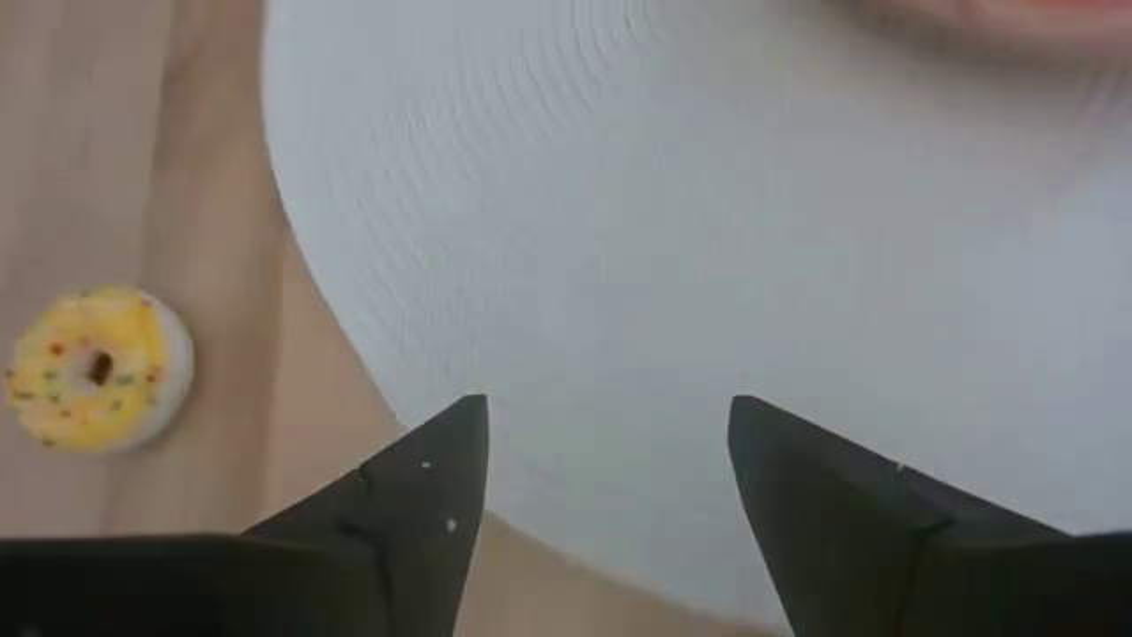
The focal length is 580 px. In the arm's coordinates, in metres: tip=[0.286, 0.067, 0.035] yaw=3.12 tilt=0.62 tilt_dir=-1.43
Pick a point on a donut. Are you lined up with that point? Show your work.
Donut: at (99, 372)
Going straight down, the gripper lands at: (623, 437)
Gap right in the image ≈ -0.147 m
Gap up in the image ≈ 0.019 m
Image right, in the arm's axes = (cos(yaw), sin(yaw)) = (cos(3.12), sin(3.12)) = (-1.000, 0.022)
Image up, in the arm's axes = (-sin(yaw), cos(yaw)) = (-0.022, -1.000)
Move = gap right × image right + gap up × image up = -0.147 × (-1.000, 0.022) + 0.019 × (-0.022, -1.000) = (0.147, -0.022) m
New position = tip + move = (0.286, 0.067) + (0.147, -0.022) = (0.433, 0.045) m
Length of the move = √(0.147² + (-0.022)²) = 0.149 m
Lined up (within 0.02 m)? 0.149 ≥ 0.02, so no
